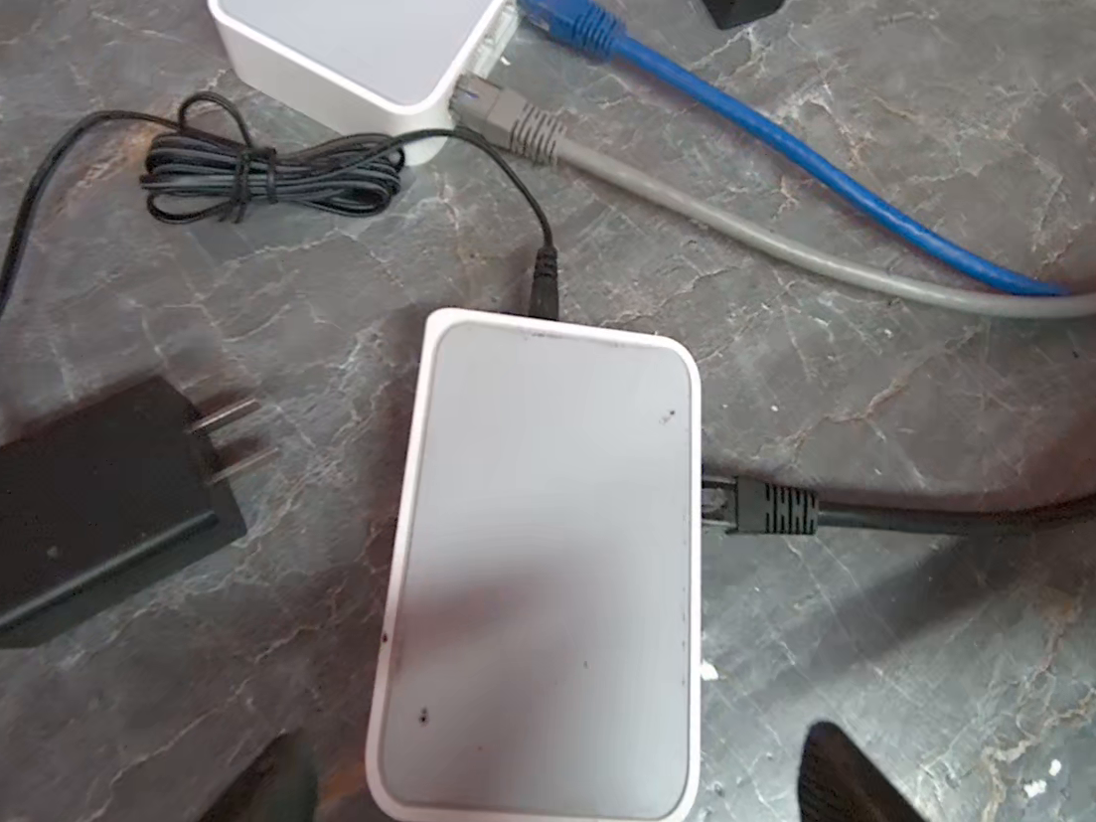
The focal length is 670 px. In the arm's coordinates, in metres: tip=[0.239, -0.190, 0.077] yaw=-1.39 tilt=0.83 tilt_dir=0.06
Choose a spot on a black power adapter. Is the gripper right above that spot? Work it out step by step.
Black power adapter: at (75, 514)
Spot straight below the gripper: (517, 731)
Offset right in the picture ≈ -0.091 m
Offset up in the picture ≈ 0.040 m
Picture right, in the arm's axes = (cos(yaw), sin(yaw)) = (cos(-1.39), sin(-1.39)) = (0.180, -0.984)
Picture up, in the arm's axes = (-sin(yaw), cos(yaw)) = (0.984, 0.180)
Move = offset right × picture right + offset up × picture up = -0.091 × (0.180, -0.984) + 0.040 × (0.984, 0.180) = (0.023, 0.097) m
Goal = tip + move = (0.239, -0.190) + (0.023, 0.097) = (0.262, -0.093) m
Length of the move = √(0.023² + 0.097²) = 0.100 m
Lined up (within 0.02 m)? 0.100 ≥ 0.02, so no
